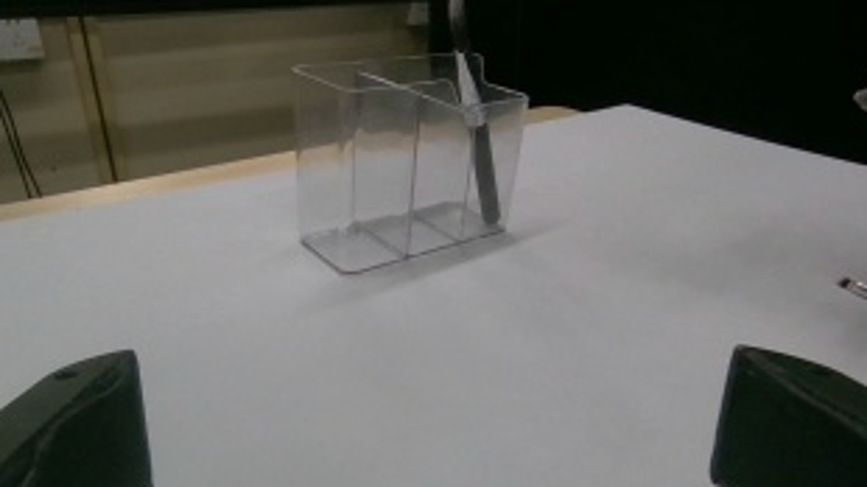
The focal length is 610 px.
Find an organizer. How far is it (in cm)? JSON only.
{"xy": [395, 160], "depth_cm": 31.8}
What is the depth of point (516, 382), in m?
0.268
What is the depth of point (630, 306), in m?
0.324
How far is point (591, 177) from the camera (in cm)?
49.0
